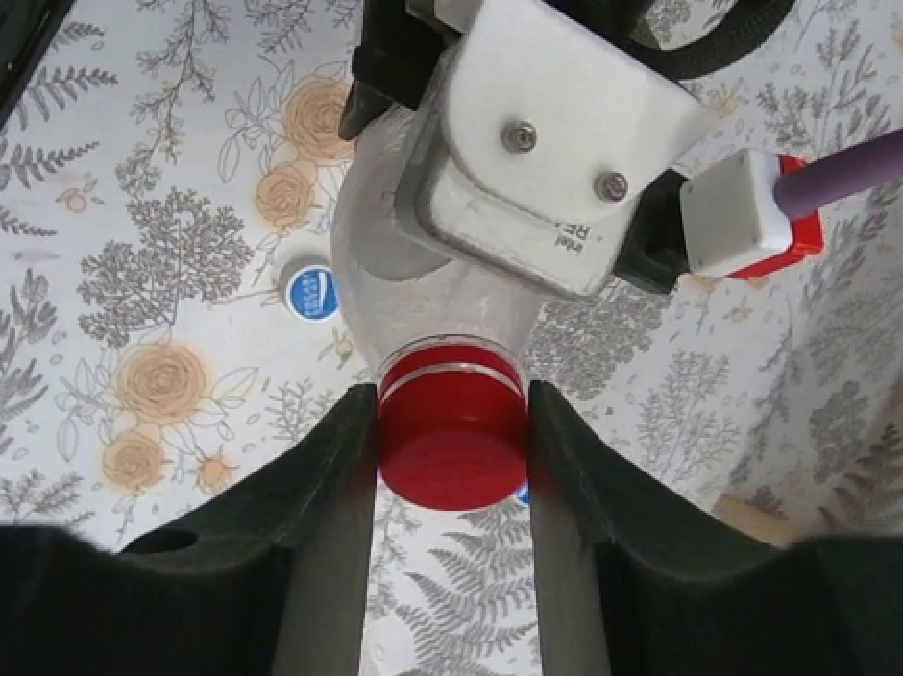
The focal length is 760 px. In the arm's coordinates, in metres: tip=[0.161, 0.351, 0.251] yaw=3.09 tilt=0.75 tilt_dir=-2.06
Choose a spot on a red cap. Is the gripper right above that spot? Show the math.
Red cap: at (452, 446)
Going straight down, the gripper lands at: (454, 401)
Error right in the picture ≈ -0.004 m
Error up in the picture ≈ -0.005 m
Picture right, in the arm's axes = (cos(yaw), sin(yaw)) = (cos(3.09), sin(3.09)) = (-0.999, 0.052)
Picture up, in the arm's axes = (-sin(yaw), cos(yaw)) = (-0.052, -0.999)
Move = error right × picture right + error up × picture up = -0.004 × (-0.999, 0.052) + (-0.005) × (-0.052, -0.999) = (0.004, 0.005) m
Goal = tip + move = (0.161, 0.351) + (0.004, 0.005) = (0.165, 0.356) m
Length of the move = √(0.004² + 0.005²) = 0.006 m
Lined up (within 0.02 m)? 0.006 < 0.02, so yes
